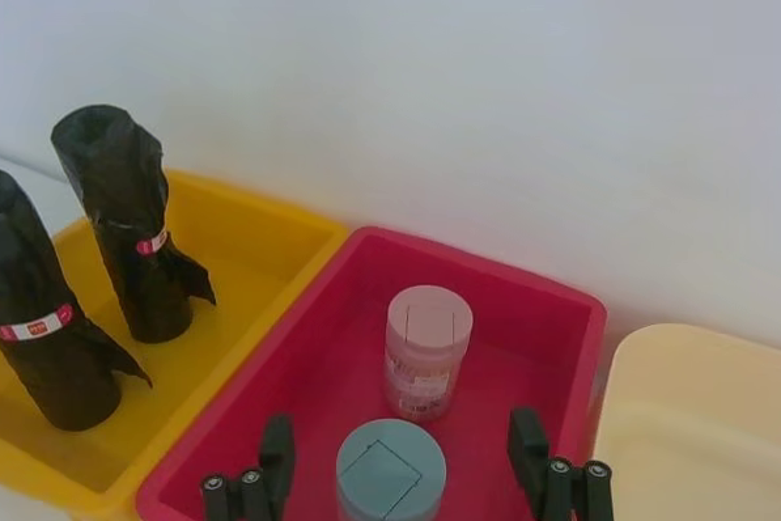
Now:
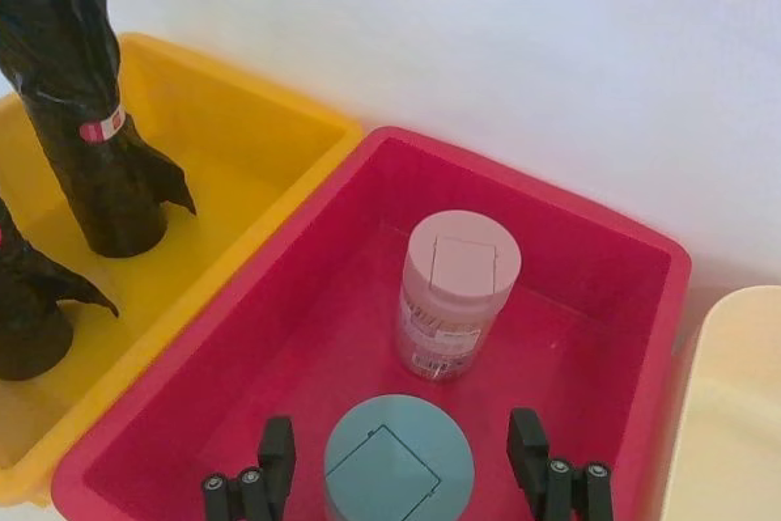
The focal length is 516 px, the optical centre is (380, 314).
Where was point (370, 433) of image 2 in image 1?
[368, 447]
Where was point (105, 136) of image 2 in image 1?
[154, 249]
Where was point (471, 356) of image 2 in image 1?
[445, 399]
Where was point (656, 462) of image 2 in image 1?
[583, 457]
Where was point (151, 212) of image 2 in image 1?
[182, 305]
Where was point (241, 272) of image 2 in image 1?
[263, 343]
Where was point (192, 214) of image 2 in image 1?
[213, 305]
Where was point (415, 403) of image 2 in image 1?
[400, 424]
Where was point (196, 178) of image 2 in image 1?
[217, 277]
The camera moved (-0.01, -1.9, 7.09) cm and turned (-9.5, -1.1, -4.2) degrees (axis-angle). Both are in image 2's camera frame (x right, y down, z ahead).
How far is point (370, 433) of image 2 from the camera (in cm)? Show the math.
Same point in image 1: (368, 447)
Lens distortion: small
With the camera's turn undone = (368, 447) rotated by (9.5, 1.1, 4.2) degrees = (372, 358)
Disparity in y = 358 - 433 = -75 px
Pixels from centre = 358 - 314 = 44 px
Depth = (focal length * move down - pixels from centre * move ahead) / disparity = (516 * (-1.9) - 44 * 7.09) / (-75) = (-980.4 - 311.96) / (-75) = -1292.36 / (-75) = 17.2 cm
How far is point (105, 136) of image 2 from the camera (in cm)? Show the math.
Same point in image 1: (154, 249)
Lens distortion: small
With the camera's turn undone = (154, 249) rotated by (9.5, 1.1, 4.2) degrees = (166, 144)
Disparity in x = 166 - 105 = 61 px
Pixels from centre = 166 - 380 = -214 px
Depth = (focal length * move right - pixels from centre * move ahead) / disparity = (516 * (-0.01) - (-214) * 7.09) / 61 = (-5.16 - (-1517.26)) / 61 = 1512.1 / 61 = 24.8 cm
